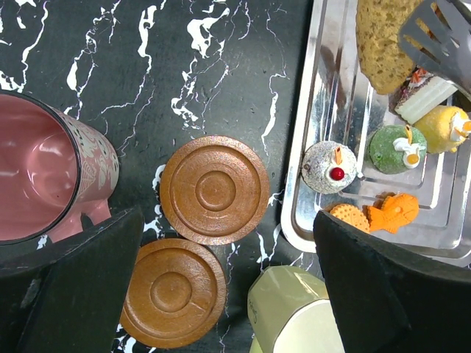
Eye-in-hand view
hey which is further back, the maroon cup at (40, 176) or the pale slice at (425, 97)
the pale slice

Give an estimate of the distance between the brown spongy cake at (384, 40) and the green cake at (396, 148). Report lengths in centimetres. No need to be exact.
11 cm

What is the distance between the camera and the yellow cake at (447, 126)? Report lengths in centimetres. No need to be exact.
31 cm

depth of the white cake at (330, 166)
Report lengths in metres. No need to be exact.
0.28 m

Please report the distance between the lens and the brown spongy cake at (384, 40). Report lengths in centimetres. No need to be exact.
25 cm

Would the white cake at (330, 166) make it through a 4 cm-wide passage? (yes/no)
no

